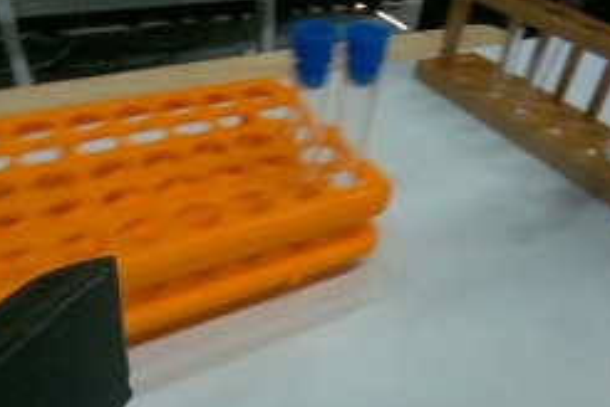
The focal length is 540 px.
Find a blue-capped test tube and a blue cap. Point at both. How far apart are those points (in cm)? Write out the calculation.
Blue-capped test tube: at (368, 35), depth ~ 19.5 cm
Blue cap: at (313, 33), depth ~ 19.0 cm
Gap in the image plane ~ 2.0 cm
Depth gap = 19.5 - 19.0 = 0.5 cm
Total distance = sqrt(gap in the image plane**2 + depth gap**2) = sqrt(2.0**2 + 0.5**2) = 2.1 cm
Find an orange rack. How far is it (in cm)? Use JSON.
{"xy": [152, 179], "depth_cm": 22.9}
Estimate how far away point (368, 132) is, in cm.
38.0
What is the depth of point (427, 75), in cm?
44.3
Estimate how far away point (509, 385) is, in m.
0.23
